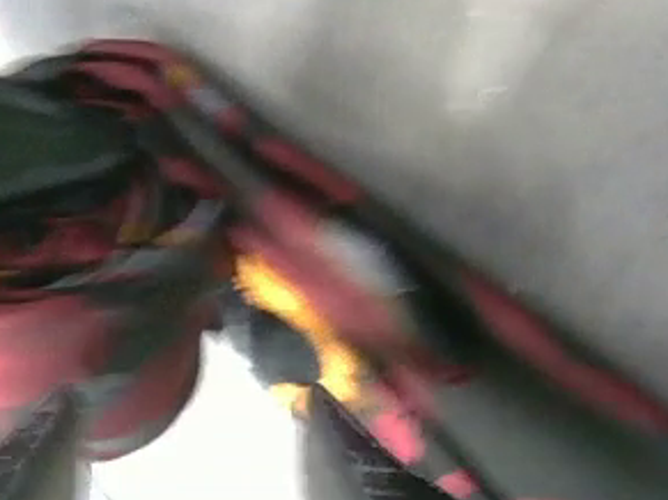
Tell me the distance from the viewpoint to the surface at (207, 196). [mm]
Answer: approx. 149 mm
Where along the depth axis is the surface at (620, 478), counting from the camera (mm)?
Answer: approx. 120 mm
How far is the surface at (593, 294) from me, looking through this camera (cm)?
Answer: approx. 12.1 cm
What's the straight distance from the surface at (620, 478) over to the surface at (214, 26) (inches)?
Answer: approx. 3.7 in
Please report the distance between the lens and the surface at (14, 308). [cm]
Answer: approx. 13.6 cm
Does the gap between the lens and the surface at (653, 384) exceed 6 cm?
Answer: yes
